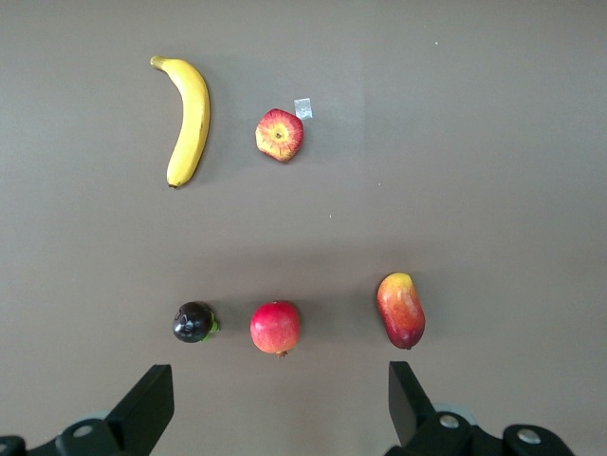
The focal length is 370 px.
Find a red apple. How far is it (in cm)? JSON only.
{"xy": [279, 132], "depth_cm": 51.5}
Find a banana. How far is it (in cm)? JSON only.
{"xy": [191, 85], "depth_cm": 52.0}
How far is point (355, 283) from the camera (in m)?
0.60
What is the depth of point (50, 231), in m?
0.60
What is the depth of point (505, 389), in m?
0.62
